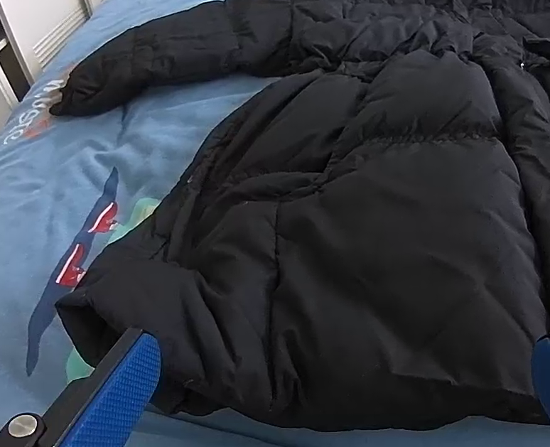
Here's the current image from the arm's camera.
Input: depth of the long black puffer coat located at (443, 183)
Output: approximately 24.6 centimeters
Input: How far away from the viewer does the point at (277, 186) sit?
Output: approximately 31.1 centimeters
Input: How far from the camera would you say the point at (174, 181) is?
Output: approximately 41.0 centimeters
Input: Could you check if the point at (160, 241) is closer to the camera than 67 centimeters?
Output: yes
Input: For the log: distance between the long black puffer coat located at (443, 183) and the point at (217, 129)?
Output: approximately 22.3 centimeters
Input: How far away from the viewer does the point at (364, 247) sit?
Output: approximately 24.2 centimeters
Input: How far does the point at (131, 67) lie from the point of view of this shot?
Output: approximately 50.4 centimeters
